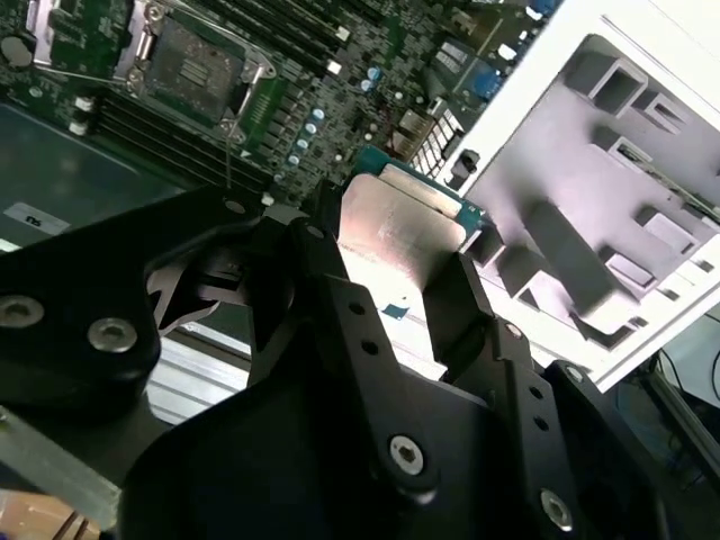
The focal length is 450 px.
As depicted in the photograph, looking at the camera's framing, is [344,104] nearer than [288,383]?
No

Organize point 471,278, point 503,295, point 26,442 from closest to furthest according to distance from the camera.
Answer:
point 26,442 → point 471,278 → point 503,295

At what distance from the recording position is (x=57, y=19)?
30.6 cm

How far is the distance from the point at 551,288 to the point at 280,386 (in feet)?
1.348

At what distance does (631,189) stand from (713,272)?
14.3cm

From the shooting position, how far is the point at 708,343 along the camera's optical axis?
1378 mm

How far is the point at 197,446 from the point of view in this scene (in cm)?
6.0

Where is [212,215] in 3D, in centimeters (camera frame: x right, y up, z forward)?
(-3.4, 1.2, 10.3)

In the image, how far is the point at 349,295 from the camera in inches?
3.66

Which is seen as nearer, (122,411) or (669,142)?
(122,411)

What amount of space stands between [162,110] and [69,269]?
30.5cm

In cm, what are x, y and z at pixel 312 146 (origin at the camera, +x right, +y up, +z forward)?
(-3.6, 9.4, 35.0)

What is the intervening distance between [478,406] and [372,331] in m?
0.028

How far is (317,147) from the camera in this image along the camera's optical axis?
35.0 cm

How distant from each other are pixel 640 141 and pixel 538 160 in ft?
0.267

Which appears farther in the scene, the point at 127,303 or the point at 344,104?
the point at 344,104

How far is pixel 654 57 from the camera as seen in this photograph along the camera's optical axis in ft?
1.080

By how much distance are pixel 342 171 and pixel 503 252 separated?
17.0 centimetres

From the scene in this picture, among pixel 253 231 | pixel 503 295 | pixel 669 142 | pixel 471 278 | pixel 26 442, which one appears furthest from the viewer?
pixel 503 295

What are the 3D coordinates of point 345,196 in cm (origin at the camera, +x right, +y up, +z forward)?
(-0.4, 2.2, 14.1)

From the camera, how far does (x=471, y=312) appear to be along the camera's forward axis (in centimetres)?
13.2

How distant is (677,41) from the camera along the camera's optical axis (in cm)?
32.3

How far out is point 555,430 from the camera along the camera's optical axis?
3.43 inches
